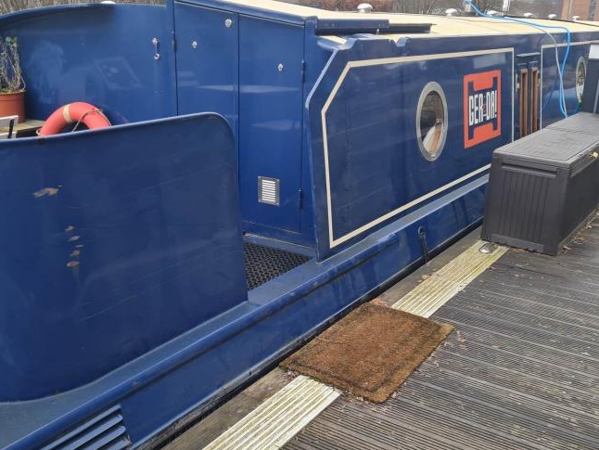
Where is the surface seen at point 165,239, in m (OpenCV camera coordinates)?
(-0.60, 0.07, 2.73)

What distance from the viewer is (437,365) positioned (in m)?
3.56

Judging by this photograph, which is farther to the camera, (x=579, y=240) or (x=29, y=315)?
(x=579, y=240)

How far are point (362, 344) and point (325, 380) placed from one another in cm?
46

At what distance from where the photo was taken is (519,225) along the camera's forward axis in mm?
5236

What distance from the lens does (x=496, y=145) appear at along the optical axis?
6252mm

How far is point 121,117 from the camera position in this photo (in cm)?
417

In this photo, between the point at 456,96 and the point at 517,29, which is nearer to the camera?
the point at 456,96

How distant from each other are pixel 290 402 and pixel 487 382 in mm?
1131

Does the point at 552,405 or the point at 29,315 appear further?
the point at 552,405

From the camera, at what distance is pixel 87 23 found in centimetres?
404

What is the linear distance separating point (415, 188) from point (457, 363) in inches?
65.0

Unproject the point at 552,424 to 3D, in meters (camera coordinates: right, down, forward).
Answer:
(1.25, 0.99, 3.07)

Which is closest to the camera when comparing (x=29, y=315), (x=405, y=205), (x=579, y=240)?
(x=29, y=315)

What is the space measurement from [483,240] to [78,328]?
3.85m

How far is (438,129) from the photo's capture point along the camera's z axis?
5097 mm

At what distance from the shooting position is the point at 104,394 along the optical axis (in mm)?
2447

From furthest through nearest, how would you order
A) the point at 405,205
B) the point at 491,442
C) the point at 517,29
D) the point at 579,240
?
the point at 517,29 → the point at 579,240 → the point at 405,205 → the point at 491,442

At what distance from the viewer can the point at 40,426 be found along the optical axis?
228 centimetres

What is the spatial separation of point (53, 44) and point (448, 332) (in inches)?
130

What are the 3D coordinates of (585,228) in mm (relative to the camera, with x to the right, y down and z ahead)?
(2725, 35, 5911)

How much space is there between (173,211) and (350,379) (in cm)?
136

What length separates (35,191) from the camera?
223 centimetres
